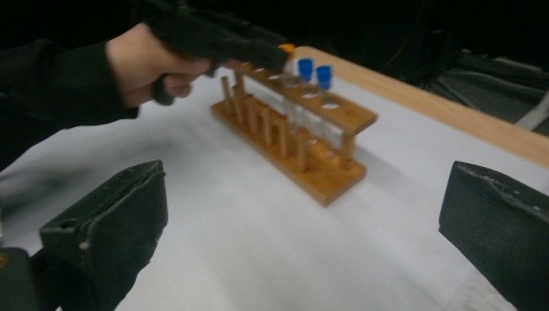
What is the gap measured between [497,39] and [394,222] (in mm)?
2090

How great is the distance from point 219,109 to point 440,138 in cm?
30.7

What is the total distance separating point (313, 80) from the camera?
0.958 feet

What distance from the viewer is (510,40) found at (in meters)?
1.699

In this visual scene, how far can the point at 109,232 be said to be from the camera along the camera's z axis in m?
0.062

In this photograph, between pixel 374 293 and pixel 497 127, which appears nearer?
pixel 374 293

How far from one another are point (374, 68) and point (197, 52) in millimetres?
1496

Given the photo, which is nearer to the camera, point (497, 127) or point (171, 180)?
point (171, 180)

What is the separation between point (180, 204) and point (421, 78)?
5.447 ft

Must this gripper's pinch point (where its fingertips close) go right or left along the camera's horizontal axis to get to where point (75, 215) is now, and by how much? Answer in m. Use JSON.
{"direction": "left", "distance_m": 0.051}

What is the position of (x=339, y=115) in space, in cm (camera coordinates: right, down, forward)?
(6.3, -3.7, 26.8)

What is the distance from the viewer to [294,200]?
12.02 inches

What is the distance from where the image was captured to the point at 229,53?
9.61 inches

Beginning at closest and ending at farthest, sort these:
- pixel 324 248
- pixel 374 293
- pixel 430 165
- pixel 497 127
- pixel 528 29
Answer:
pixel 374 293
pixel 324 248
pixel 430 165
pixel 497 127
pixel 528 29

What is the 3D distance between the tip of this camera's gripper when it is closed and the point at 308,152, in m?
0.228

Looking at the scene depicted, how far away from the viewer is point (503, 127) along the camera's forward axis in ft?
1.320

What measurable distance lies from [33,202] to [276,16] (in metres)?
1.305

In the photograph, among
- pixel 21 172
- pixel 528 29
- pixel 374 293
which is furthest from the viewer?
pixel 528 29

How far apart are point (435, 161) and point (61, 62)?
15.76 inches

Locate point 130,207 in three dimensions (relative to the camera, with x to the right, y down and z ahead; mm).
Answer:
(-36, 13, 70)

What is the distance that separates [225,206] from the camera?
30.4 cm

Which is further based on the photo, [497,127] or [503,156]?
[497,127]

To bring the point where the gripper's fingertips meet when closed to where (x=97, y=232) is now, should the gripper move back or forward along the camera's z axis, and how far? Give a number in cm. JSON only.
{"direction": "back", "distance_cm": 5.4}

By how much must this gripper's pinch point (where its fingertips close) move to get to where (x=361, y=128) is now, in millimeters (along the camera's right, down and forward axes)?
(72, -31, 147)

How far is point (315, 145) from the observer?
1.136 feet

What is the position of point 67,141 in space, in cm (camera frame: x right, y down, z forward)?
(-30.3, -1.9, 41.1)

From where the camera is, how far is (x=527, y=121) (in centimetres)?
129.2
